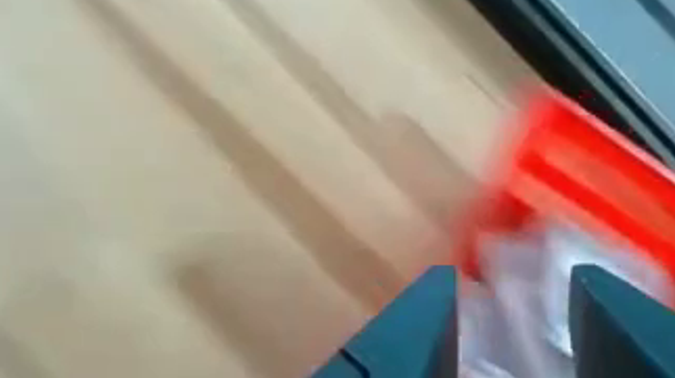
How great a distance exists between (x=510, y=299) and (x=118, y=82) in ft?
0.519

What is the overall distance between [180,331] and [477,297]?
0.101m

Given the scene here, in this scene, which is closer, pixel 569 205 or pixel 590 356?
pixel 590 356

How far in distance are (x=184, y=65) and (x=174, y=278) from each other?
0.080m

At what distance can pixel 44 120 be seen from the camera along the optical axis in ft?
0.789

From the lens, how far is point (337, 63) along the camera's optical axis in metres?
0.279

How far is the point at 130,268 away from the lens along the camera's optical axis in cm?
22.9

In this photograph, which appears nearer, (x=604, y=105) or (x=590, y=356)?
(x=590, y=356)

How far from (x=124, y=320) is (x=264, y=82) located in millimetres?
100

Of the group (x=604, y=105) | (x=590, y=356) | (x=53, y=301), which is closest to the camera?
(x=590, y=356)

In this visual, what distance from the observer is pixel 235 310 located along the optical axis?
0.763 ft

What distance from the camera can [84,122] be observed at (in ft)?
0.799

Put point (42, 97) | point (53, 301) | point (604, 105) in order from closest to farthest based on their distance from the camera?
point (53, 301), point (42, 97), point (604, 105)

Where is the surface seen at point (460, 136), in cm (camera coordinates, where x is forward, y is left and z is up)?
(28.3, -5.3, 2.2)

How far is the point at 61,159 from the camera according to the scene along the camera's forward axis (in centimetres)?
23.7

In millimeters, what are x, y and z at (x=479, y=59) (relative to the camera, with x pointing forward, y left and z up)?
(301, -65, 59)

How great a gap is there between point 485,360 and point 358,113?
0.108m

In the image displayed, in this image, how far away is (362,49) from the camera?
285mm

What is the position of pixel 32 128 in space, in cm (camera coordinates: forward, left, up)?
(23.8, 9.7, 2.0)

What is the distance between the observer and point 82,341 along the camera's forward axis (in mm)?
218

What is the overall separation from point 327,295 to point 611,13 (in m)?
1.590

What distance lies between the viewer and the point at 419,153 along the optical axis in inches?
10.78
